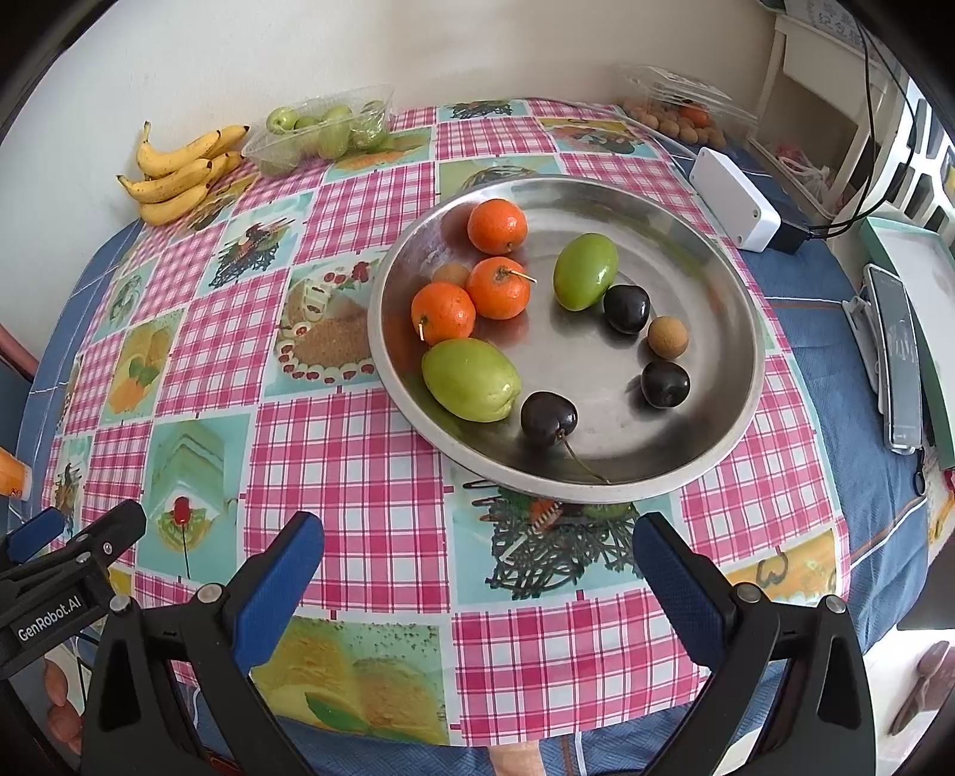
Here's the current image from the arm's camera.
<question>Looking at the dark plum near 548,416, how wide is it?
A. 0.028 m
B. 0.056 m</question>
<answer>A.</answer>
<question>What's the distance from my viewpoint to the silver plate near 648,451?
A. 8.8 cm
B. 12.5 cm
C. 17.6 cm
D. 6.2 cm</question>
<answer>C.</answer>
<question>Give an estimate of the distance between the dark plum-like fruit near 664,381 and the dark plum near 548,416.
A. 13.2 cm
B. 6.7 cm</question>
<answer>B.</answer>
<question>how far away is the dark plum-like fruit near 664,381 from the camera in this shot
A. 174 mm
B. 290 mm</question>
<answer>A.</answer>
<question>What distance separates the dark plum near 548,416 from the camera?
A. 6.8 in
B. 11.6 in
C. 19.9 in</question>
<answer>A.</answer>
